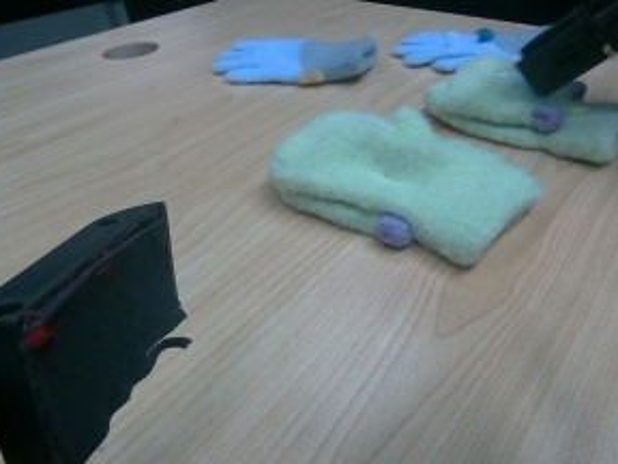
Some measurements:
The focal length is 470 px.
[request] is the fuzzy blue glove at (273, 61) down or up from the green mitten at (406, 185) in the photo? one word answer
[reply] Up.
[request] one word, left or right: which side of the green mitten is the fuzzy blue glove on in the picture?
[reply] Left.
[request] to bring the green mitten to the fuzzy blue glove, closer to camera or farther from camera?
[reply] Farther.
